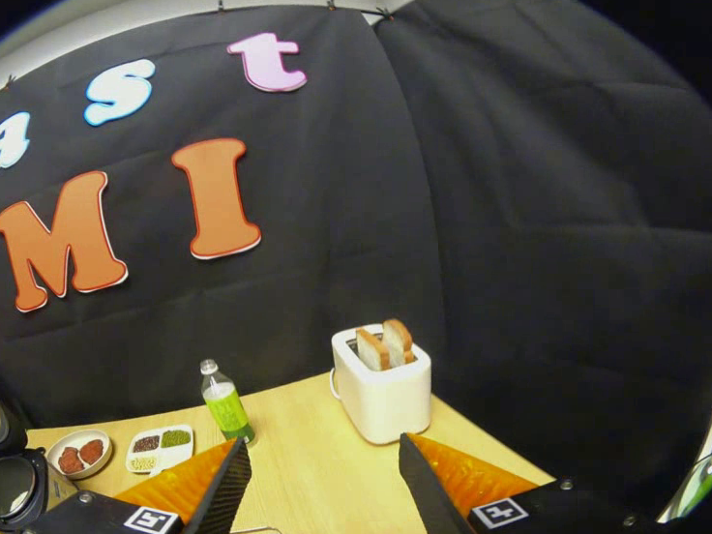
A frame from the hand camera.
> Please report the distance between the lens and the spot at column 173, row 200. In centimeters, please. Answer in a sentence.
The z-distance from the camera to the spot at column 173, row 200 is 60.2 centimetres.
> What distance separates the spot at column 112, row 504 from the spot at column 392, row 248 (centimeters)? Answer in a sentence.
From the spot at column 112, row 504 to the spot at column 392, row 248 it is 80.6 centimetres.
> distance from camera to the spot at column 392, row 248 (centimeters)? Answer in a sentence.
The scene depth at the spot at column 392, row 248 is 81.9 centimetres.
